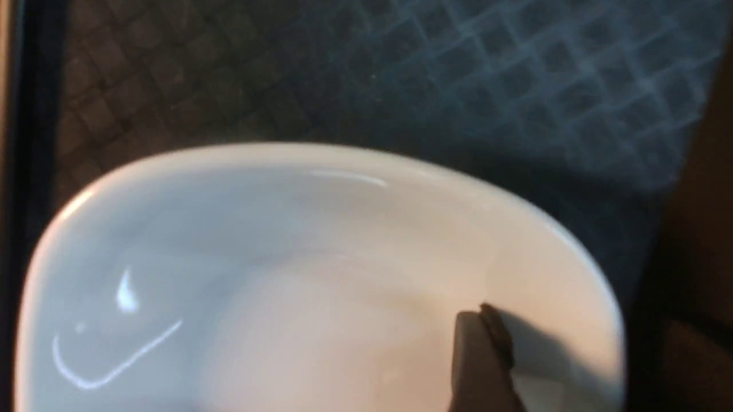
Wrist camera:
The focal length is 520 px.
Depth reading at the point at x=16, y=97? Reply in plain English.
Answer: Estimated at 13.8 cm.
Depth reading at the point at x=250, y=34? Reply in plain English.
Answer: Estimated at 13.4 cm.
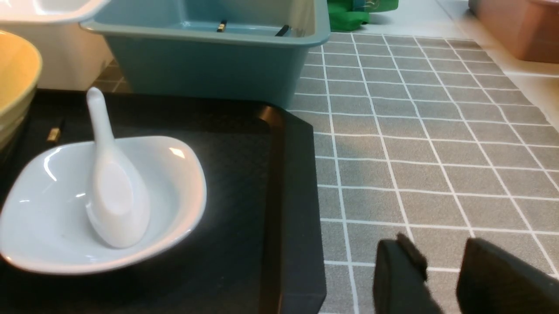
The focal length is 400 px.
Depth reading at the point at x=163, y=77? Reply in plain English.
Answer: Estimated at 39.6 cm.
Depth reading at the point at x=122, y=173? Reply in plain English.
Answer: Estimated at 28.2 cm.
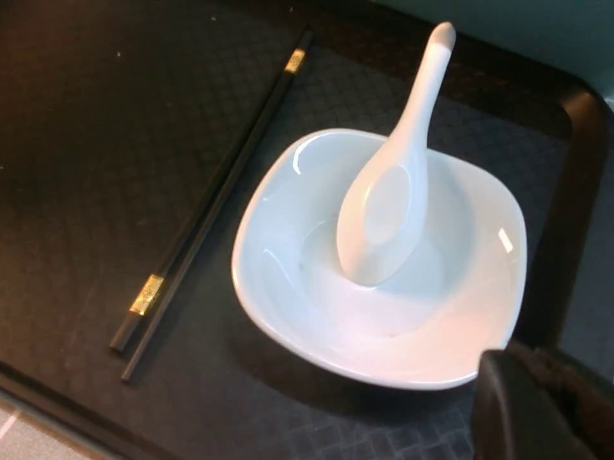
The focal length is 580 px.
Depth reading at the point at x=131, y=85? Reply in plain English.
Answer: Estimated at 35.4 cm.
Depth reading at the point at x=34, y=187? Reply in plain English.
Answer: Estimated at 31.1 cm.
